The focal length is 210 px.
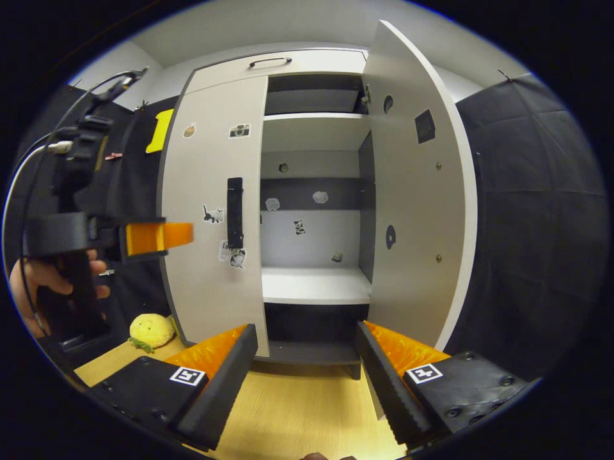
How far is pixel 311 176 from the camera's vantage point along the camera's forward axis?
64.7 cm

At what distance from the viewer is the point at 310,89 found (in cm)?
47.3

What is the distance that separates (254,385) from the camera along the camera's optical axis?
409 millimetres

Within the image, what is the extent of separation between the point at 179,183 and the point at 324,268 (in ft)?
1.637

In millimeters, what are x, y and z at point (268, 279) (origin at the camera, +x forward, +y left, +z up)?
(536, 106, -153)

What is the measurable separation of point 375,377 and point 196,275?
412mm

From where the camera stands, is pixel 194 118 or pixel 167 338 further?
pixel 167 338

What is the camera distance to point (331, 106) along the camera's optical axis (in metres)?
0.583

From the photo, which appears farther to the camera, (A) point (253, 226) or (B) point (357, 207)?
(B) point (357, 207)

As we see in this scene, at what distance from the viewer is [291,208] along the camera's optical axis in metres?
0.660

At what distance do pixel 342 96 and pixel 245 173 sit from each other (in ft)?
1.451

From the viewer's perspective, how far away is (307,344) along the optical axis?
501 mm

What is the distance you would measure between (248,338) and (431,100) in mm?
290

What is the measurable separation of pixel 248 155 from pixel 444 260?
1.231ft

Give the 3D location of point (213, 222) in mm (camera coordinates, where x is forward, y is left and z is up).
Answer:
(374, 185, 19)

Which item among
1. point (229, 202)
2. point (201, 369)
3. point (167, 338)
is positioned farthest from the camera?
point (167, 338)

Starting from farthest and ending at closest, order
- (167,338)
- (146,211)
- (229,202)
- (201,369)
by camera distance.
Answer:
(146,211) → (167,338) → (229,202) → (201,369)

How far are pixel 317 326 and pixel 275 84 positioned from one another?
33.57 inches

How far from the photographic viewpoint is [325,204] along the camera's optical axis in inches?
25.56

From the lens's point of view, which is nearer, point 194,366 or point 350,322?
point 194,366

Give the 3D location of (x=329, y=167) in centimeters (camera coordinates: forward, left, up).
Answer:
(64.1, -7.5, 23.3)

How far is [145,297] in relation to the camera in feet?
2.349

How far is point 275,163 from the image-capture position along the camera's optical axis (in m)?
0.653
